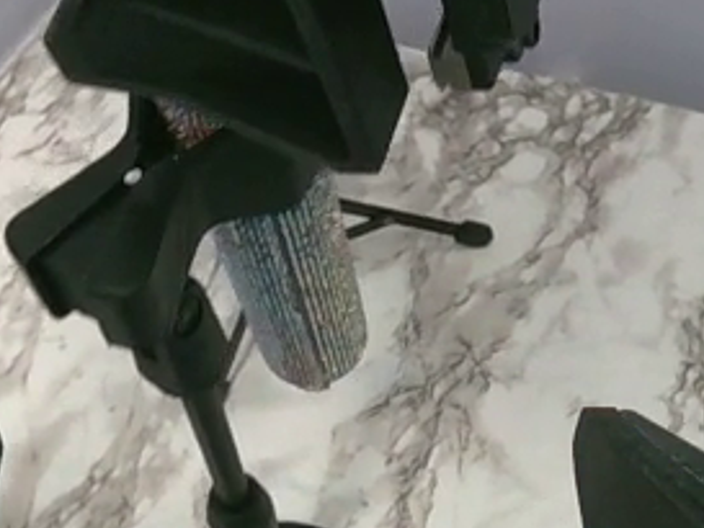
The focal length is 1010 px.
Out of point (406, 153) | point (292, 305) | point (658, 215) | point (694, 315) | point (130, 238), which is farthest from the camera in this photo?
point (406, 153)

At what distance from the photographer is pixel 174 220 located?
229 millimetres

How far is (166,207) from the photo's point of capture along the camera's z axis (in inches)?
9.01

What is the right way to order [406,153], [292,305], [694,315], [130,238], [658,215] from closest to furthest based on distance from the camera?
[130,238], [292,305], [694,315], [658,215], [406,153]

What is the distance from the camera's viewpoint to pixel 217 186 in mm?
238

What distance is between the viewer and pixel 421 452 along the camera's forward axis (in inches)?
20.71

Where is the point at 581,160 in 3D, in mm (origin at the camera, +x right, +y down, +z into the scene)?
(147, -66, 654)

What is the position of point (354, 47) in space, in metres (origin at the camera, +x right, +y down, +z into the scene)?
(0.000, -0.035, 0.168)

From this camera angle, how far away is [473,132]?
67.3 cm

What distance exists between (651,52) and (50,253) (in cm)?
56.9

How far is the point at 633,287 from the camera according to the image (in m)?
0.589

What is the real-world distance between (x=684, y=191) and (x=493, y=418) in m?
0.206

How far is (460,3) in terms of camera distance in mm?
152

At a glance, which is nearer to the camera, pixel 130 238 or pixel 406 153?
pixel 130 238

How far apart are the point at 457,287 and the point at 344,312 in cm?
27.3

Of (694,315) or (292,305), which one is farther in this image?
(694,315)

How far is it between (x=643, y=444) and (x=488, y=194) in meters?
0.521

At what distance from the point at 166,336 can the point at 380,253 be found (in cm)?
37.5

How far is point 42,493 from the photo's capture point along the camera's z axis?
0.519m

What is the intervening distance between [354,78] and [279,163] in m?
0.083

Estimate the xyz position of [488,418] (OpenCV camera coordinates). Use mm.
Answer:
(73, 83, 537)

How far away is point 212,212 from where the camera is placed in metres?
0.241

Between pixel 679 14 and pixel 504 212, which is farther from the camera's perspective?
pixel 679 14
